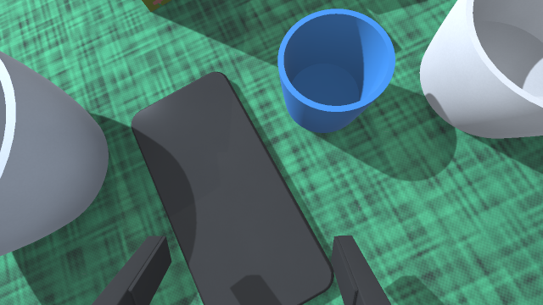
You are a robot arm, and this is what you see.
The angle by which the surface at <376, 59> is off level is 87°.
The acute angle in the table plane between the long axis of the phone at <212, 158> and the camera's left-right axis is 61°.
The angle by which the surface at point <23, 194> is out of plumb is 4°.
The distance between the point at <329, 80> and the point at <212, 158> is 9 centimetres.
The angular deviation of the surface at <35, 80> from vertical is 6°.
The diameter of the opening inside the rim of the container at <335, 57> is 5 centimetres.
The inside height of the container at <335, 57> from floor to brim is 4 centimetres.
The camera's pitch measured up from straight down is 12°.
